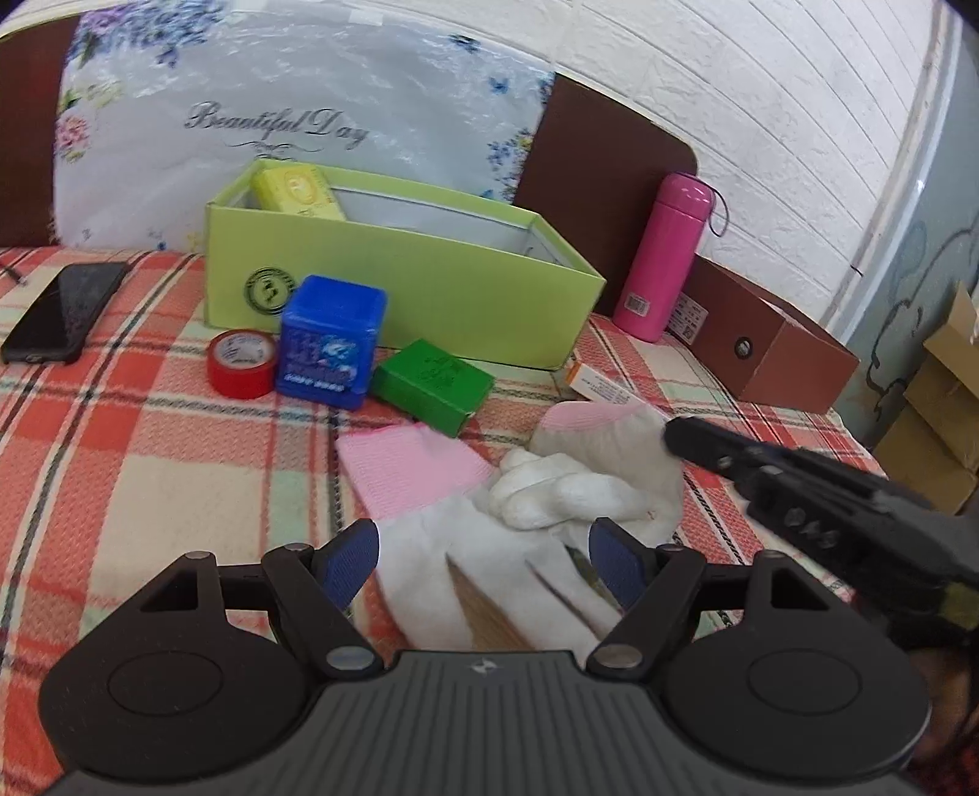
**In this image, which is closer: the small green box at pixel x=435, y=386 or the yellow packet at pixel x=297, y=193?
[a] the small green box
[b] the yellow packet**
[a] the small green box

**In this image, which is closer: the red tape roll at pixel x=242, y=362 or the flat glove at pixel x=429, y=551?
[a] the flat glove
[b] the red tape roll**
[a] the flat glove

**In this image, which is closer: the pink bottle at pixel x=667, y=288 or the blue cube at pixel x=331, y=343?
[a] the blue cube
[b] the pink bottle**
[a] the blue cube

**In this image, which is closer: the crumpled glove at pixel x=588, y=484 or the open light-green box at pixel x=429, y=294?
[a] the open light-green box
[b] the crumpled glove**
[b] the crumpled glove

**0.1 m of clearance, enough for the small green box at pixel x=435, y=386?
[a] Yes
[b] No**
[a] Yes

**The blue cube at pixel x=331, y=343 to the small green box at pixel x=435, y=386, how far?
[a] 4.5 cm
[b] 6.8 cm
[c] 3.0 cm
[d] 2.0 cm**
[b] 6.8 cm

